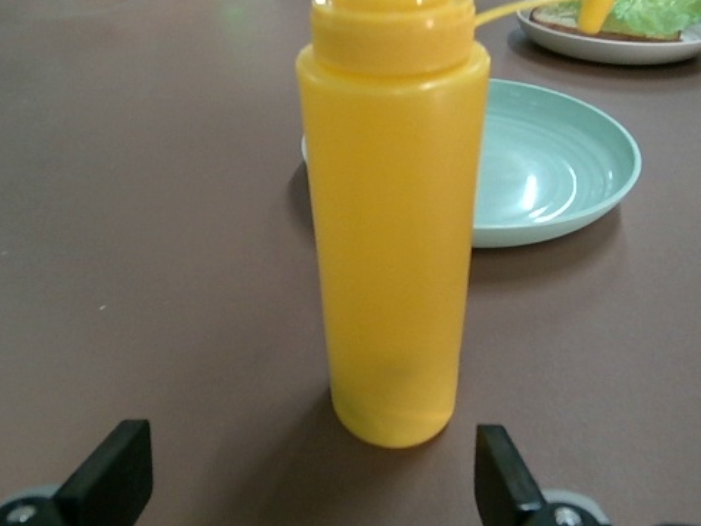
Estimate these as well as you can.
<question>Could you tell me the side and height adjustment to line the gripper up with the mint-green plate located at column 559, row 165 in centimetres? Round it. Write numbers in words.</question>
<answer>Right: fourteen centimetres and up: eight centimetres.</answer>
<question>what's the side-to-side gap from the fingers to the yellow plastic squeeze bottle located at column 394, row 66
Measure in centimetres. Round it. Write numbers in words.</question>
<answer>Right: two centimetres.</answer>
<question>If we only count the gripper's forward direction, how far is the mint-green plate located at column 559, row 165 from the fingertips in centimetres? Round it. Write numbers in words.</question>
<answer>Nineteen centimetres.</answer>
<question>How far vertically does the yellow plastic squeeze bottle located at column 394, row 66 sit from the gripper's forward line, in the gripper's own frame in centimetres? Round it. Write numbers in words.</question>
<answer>Up: ten centimetres.</answer>
